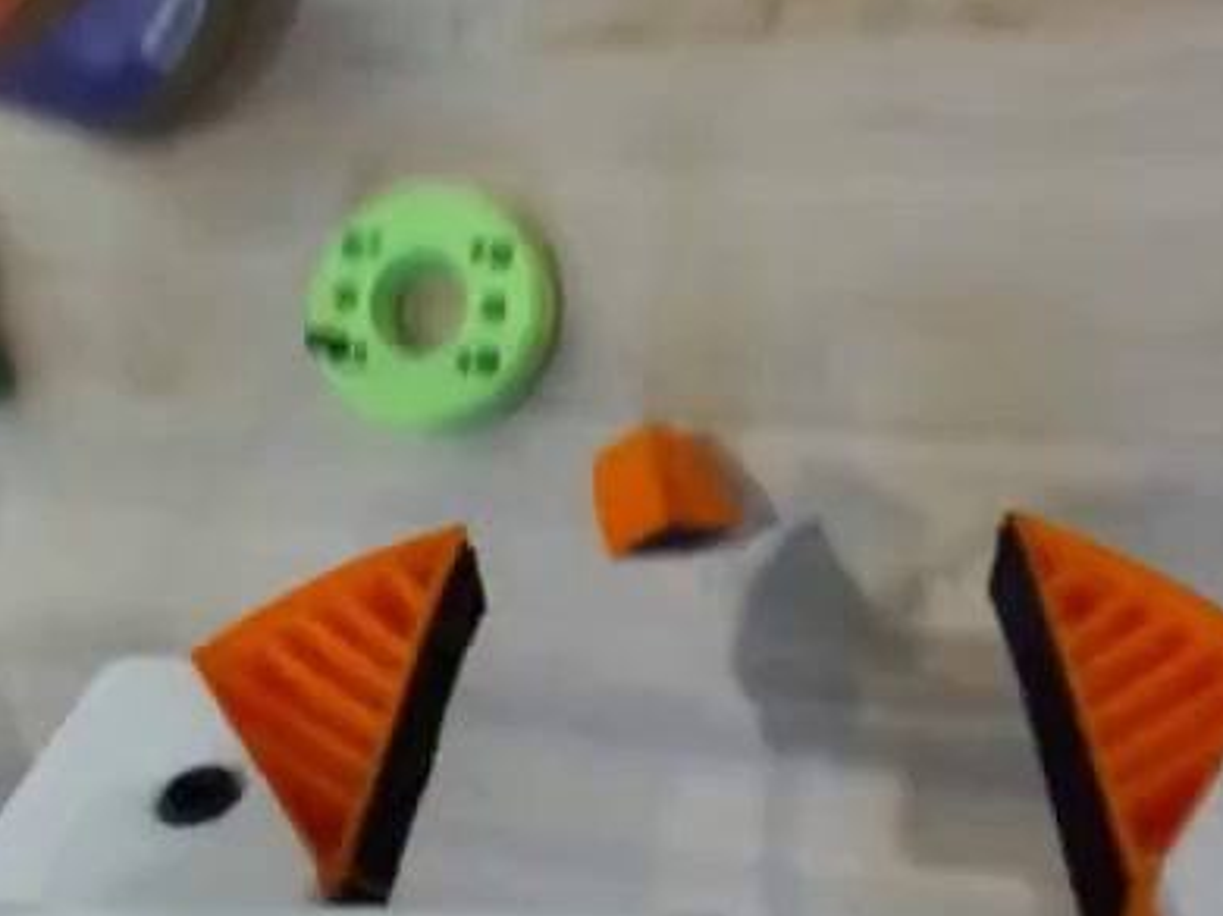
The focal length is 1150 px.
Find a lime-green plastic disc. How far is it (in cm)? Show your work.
Location: (431, 230)
Edge pixels: (432, 183), (432, 428)
Span in pixels = 428 - 183 = 245 px
Real span ≈ 8.6 cm
Distance from the camera = focal length × real span / span in pixels = 1150 × 8.6 / 245 = 40.4 cm
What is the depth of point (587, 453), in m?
0.402
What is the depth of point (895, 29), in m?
0.384
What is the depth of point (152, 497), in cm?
44.4
